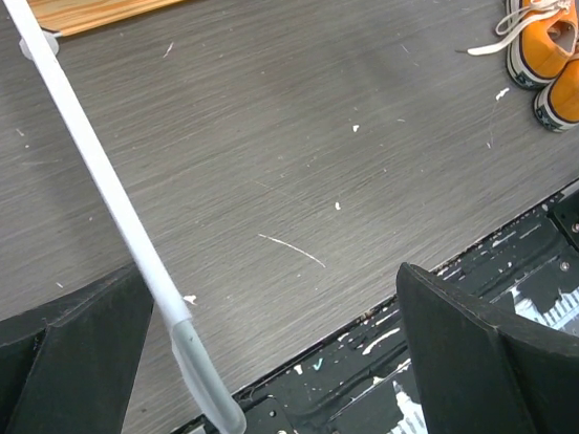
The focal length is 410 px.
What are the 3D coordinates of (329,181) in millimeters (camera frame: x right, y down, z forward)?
(46, -40, 472)

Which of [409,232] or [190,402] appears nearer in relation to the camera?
[190,402]

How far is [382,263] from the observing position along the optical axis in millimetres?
456

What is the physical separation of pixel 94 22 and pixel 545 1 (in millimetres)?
589

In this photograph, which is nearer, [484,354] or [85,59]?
[484,354]

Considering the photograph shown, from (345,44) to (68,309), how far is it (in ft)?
1.723

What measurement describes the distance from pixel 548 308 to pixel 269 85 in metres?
0.421

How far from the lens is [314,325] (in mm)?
418

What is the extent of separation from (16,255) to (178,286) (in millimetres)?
153

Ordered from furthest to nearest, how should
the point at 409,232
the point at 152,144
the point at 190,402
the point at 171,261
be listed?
1. the point at 409,232
2. the point at 152,144
3. the point at 171,261
4. the point at 190,402

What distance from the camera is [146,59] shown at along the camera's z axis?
46.8cm

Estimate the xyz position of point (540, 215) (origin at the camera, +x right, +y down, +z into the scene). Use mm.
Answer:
(320, -2, 524)

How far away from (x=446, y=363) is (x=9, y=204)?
1.387ft

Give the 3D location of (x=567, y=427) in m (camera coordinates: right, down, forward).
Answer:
(0.044, 0.033, 0.064)

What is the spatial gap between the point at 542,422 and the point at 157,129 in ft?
1.444

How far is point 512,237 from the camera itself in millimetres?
504

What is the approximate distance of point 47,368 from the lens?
7.9cm

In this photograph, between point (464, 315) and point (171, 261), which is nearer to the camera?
point (464, 315)

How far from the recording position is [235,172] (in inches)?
17.72

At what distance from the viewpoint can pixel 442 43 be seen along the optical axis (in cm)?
57.8

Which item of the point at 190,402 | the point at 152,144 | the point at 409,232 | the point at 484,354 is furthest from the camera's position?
the point at 409,232

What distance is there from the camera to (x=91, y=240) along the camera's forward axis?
39.5 centimetres

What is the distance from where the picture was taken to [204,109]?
0.465 meters
